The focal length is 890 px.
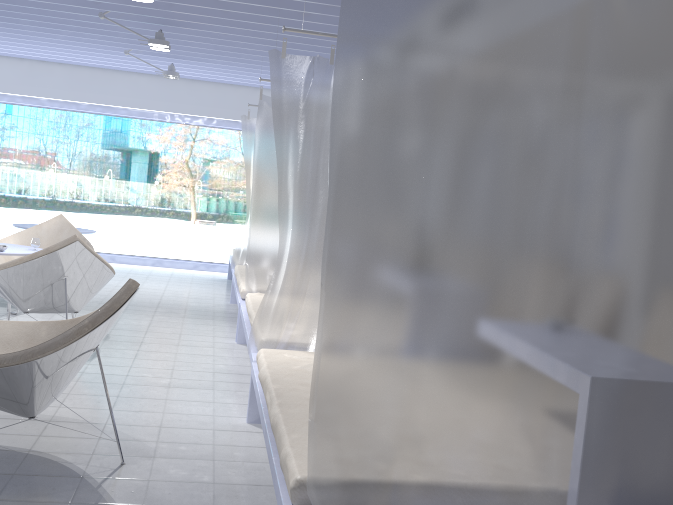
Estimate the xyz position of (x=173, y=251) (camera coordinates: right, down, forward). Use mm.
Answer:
(-2419, -17, 13290)

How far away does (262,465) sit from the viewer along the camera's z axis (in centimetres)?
381

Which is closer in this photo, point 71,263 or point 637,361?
point 637,361

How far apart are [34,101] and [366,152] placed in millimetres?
9975

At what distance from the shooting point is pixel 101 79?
11245 mm

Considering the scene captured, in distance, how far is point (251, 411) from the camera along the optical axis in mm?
4457

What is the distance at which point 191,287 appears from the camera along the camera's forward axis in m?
9.82

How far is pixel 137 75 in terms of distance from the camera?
445 inches

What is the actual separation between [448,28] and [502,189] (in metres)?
0.44

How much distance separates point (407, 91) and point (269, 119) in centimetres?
442

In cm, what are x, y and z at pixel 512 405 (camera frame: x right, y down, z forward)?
(47, 41, 238)

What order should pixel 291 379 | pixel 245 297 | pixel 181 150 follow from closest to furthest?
pixel 291 379 < pixel 245 297 < pixel 181 150

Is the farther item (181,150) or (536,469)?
(181,150)

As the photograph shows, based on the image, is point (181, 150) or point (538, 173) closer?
point (538, 173)

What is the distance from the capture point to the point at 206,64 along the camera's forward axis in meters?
10.0

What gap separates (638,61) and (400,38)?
65 cm

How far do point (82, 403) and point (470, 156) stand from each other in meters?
2.94

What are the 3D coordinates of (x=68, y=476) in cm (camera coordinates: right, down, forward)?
(-103, 86, 346)

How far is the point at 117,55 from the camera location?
9868 mm

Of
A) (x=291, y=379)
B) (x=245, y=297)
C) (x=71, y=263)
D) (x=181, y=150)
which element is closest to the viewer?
(x=291, y=379)

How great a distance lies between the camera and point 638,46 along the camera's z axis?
2321mm

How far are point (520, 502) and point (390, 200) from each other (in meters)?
0.90

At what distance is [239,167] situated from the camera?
1332cm
